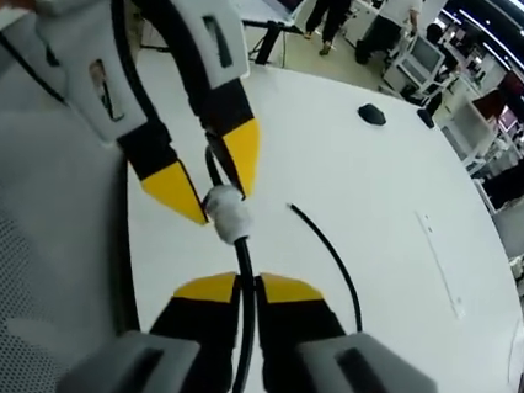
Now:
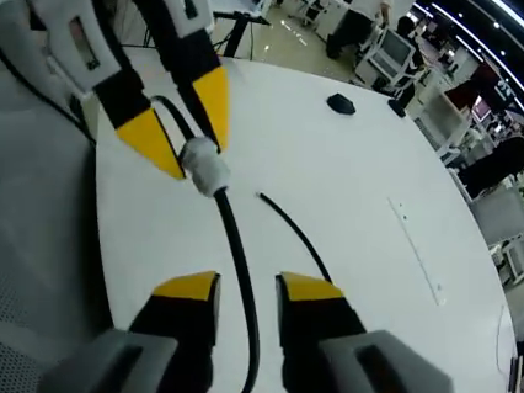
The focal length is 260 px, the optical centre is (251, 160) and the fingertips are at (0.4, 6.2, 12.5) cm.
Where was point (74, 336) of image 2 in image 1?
[98, 331]
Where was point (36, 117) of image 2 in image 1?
[62, 119]
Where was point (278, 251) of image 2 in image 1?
[307, 263]
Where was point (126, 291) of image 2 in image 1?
[149, 289]
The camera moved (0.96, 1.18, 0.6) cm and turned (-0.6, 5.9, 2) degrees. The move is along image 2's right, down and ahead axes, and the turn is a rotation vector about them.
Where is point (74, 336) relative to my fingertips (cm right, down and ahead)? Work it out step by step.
Same point in image 1: (98, 331)
Lens distortion: too large to triangulate
Depth by eye ≈ 16.2 cm
Right of the camera ≈ -17.0 cm
Down from the camera ≈ 16.9 cm
From the fingertips = (right, down, depth) − fingertips = (-17.0, 16.9, 16.2) − (0.4, 6.2, 12.5) = (-17.4, 10.7, 3.7) cm
Would closing now pinch that exact spot? no
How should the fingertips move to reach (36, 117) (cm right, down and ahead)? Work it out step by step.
Same point in image 1: (62, 119)
Lens distortion: too large to triangulate
Depth by eye ≈ 19.6 cm
Right of the camera ≈ -22.1 cm
Down from the camera ≈ -4.4 cm
From the fingertips = (right, down, depth) − fingertips = (-22.1, -4.4, 19.6) − (0.4, 6.2, 12.5) = (-22.5, -10.6, 7.1) cm
Would closing now pinch that exact spot? no
